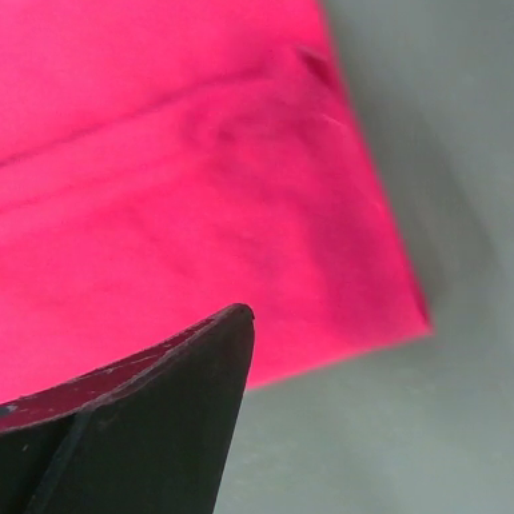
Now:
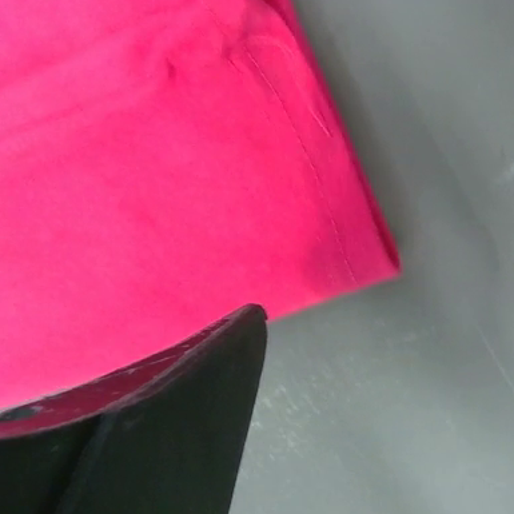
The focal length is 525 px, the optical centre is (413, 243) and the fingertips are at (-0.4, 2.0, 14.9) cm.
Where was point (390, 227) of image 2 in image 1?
[422, 286]
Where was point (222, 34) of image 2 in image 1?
[277, 106]
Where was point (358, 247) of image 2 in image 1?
[391, 304]
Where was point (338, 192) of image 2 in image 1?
[375, 253]
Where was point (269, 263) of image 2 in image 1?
[306, 318]
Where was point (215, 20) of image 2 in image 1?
[272, 93]
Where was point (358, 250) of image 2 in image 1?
[391, 307]
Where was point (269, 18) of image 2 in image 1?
[321, 94]
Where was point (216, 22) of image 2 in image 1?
[273, 94]
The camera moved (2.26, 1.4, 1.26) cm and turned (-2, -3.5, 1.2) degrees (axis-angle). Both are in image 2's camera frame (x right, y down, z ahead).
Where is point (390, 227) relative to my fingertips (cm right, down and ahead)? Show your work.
Same point in image 1: (422, 286)
Lens distortion: small
Without the rotation = (422, 286) rotated by (2, 3.5, -1.2) degrees = (455, 267)
Parallax in x = 455 - 390 = 65 px
Pixels from centre = 455 - 413 = 42 px
Depth = (focal length · move right - pixels from centre · move ahead) / parallax = (525 · 2.26 - 42 · 1.26) / 65 = (1186.5 - 52.92) / 65 = 1133.58 / 65 = 17.4 cm
Right of the camera = (x - centre x) · depth / focal length = (390 - 413) · 17.4 / 525 = -0.8 cm
Down from the camera = (y - centre y) · depth / focal length = (227 - 243) · 17.4 / 525 = -0.5 cm
Offset = (right, down, depth) - fingertips = (-0.8, -0.5, 17.4) - (-0.4, 2.0, 14.9) = (-0.4, -2.5, 2.5) cm
Would the fingertips close on that exact spot? no
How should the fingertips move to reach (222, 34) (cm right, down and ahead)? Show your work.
Same point in image 1: (277, 106)
Lens distortion: small
Without the rotation = (277, 106) rotated by (2, 3.5, -1.2) degrees = (307, 91)
Parallax in x = 307 - 222 = 85 px
Pixels from centre = 307 - 413 = -106 px
Depth = (focal length · move right - pixels from centre · move ahead) / parallax = (525 · 2.26 - (-106) · 1.26) / 85 = (1186.5 - (-133.56)) / 85 = 1320.06 / 85 = 15.5 cm
Right of the camera = (x - centre x) · depth / focal length = (222 - 413) · 15.5 / 525 = -5.6 cm
Down from the camera = (y - centre y) · depth / focal length = (34 - 243) · 15.5 / 525 = -6.2 cm
Offset = (right, down, depth) - fingertips = (-5.6, -6.2, 15.5) - (-0.4, 2.0, 14.9) = (-5.2, -8.2, 0.6) cm
Would the fingertips close on that exact spot? no
